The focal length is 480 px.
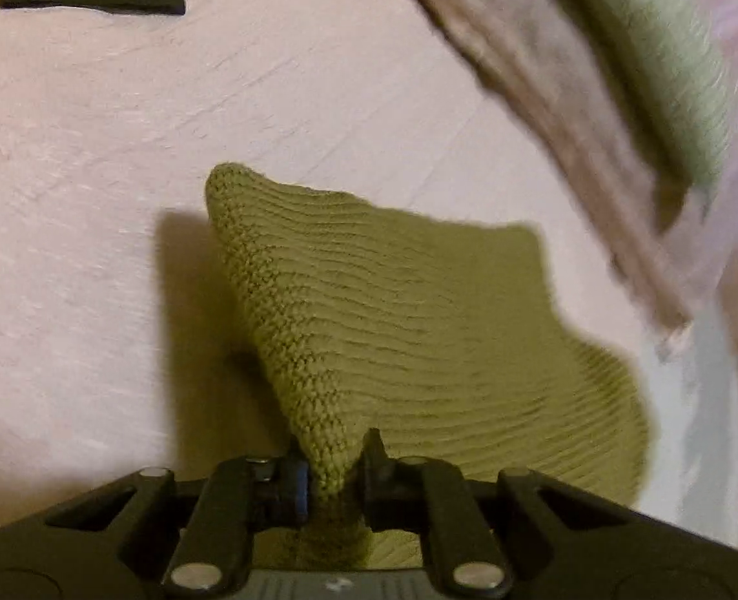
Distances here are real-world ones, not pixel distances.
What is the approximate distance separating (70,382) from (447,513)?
6.69 inches

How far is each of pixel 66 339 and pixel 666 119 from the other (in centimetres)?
64.8

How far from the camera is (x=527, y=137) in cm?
56.5

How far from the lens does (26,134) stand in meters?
0.191

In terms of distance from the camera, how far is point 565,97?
0.528 metres

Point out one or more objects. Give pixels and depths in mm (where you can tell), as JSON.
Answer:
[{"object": "pale green knit", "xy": [648, 54], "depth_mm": 463}, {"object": "beige cloth", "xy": [545, 105], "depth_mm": 538}, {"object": "olive-green knitted garment", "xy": [416, 325]}, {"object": "pink bedspread", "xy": [28, 184], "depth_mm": 186}]

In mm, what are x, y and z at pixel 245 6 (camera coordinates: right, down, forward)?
(-96, -240, 332)

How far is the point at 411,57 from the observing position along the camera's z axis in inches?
18.09

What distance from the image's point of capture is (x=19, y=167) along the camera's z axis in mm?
185

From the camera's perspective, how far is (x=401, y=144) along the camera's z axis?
39.0cm

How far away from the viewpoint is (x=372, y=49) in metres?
0.418

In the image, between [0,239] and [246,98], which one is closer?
[0,239]

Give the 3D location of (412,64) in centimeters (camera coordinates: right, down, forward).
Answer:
(4.6, -24.1, 45.4)

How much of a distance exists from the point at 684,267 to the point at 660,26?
1.171ft

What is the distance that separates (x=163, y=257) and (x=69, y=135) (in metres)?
0.087

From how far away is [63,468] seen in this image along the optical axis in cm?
16.1

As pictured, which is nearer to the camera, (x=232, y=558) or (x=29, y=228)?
(x=232, y=558)

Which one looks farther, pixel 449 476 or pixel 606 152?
pixel 606 152
